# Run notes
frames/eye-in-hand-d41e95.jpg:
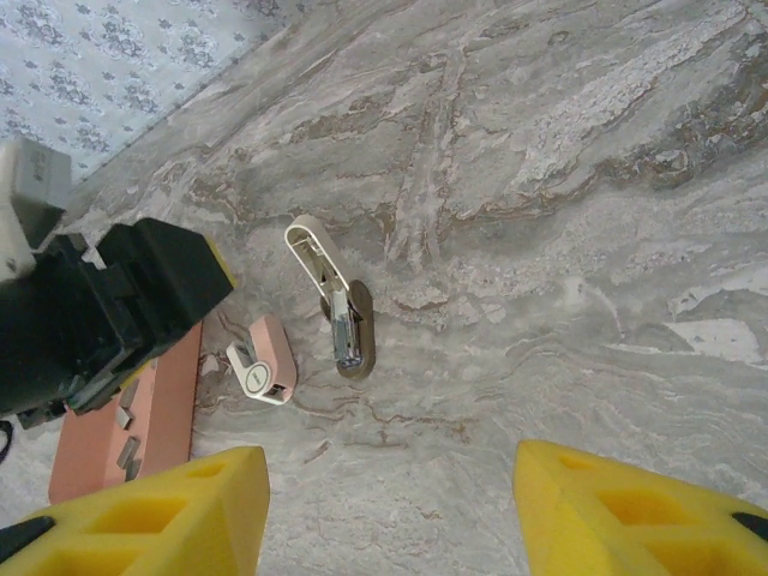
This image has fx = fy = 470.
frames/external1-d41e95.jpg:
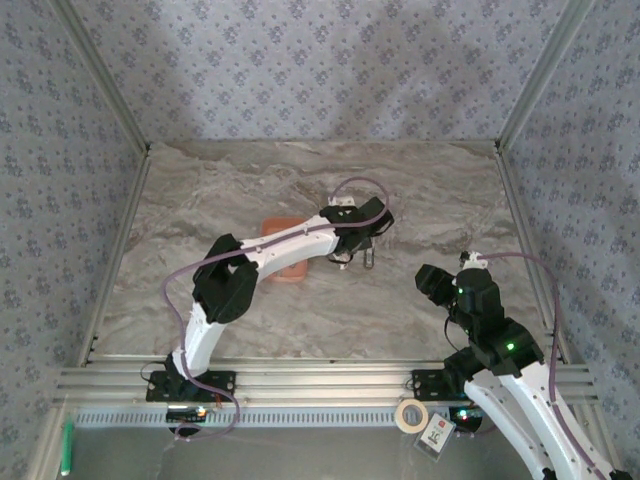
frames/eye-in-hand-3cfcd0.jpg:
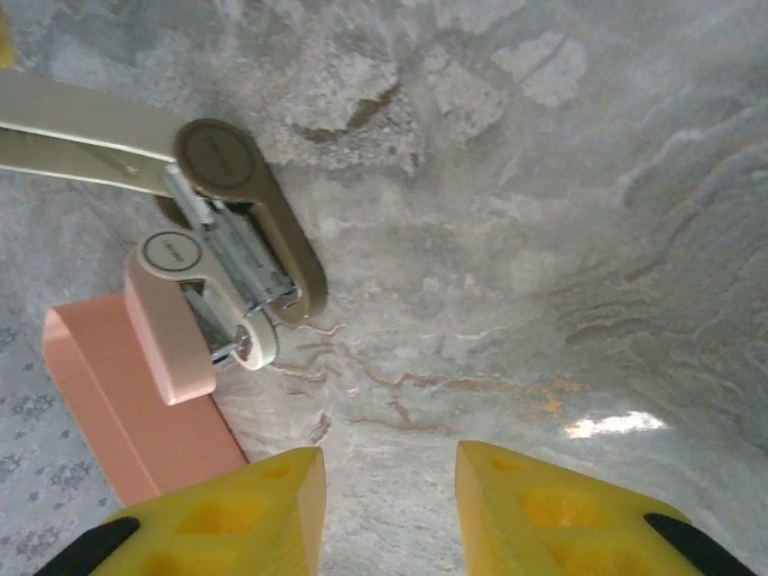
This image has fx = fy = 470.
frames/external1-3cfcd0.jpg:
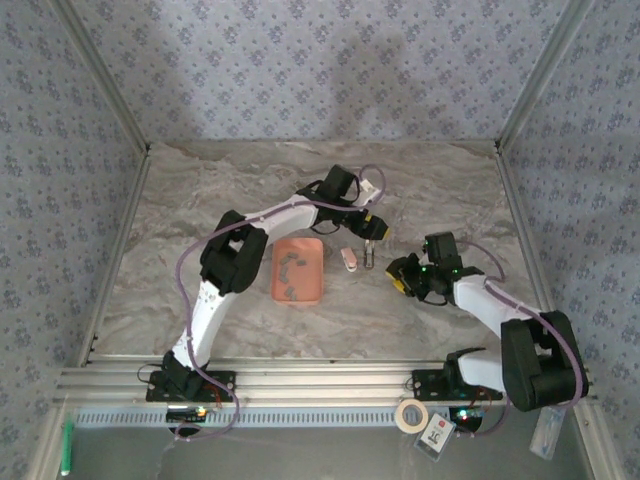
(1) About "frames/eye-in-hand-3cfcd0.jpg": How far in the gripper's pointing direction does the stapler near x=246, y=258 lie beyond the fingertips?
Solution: Moving straight along its axis, the tool tip reaches the level of the stapler near x=246, y=258 after 6 centimetres.
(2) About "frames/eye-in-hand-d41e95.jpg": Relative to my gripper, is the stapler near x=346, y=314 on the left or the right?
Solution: Compared with the jaws, the stapler near x=346, y=314 is off to the left.
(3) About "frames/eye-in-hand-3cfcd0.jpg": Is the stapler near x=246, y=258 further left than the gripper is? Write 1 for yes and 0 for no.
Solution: 1
